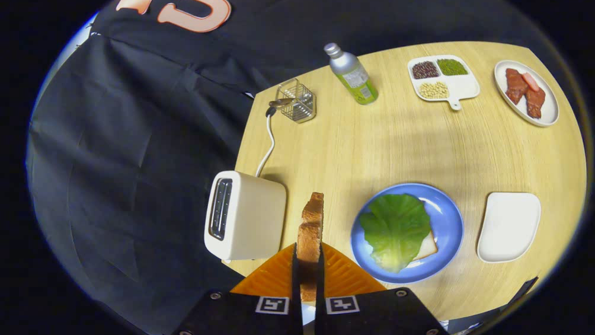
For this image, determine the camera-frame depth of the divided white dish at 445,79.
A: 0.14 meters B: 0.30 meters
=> B: 0.30 meters
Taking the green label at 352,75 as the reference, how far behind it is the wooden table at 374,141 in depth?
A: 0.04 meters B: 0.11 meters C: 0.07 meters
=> C: 0.07 meters
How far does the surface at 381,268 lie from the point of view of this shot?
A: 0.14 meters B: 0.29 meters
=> B: 0.29 meters
